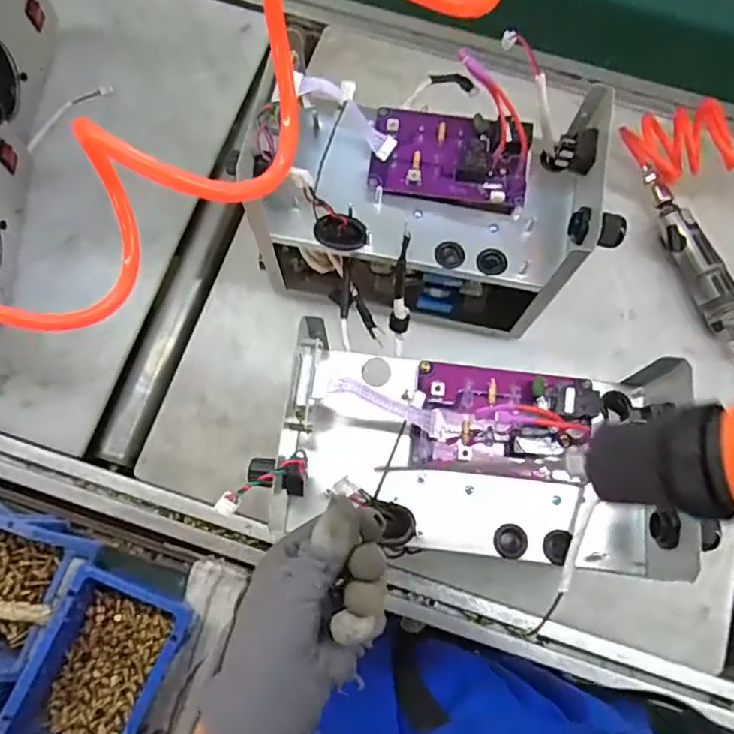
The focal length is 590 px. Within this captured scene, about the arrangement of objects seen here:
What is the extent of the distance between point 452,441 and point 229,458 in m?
0.261

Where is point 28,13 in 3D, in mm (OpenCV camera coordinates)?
(-389, -405, 681)

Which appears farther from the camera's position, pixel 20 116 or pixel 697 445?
pixel 20 116

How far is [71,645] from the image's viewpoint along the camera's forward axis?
20.00 inches

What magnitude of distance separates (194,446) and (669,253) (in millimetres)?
556

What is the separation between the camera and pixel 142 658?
19.84 inches

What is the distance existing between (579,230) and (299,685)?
14.75 inches

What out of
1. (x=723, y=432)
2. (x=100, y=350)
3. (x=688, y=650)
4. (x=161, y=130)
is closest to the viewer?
(x=723, y=432)

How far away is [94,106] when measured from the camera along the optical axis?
2.356 feet

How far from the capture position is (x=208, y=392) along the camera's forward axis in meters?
0.626

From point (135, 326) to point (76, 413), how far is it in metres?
0.111

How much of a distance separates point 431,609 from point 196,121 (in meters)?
0.626

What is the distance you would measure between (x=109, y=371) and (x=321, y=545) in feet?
1.346

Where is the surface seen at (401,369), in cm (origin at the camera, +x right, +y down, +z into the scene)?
(2.8, 0.2, 48.5)

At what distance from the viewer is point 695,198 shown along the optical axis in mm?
691

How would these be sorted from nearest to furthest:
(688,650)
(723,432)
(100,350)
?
(723,432) → (688,650) → (100,350)

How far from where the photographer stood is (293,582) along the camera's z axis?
1.045 ft

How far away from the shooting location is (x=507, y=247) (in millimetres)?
522

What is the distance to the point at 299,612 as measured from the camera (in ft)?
1.045

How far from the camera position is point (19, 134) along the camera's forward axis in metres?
0.685

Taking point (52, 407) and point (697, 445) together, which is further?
point (52, 407)

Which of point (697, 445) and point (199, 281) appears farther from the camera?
point (199, 281)

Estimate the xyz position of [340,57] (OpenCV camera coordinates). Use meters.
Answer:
(-0.033, -0.388, 0.745)
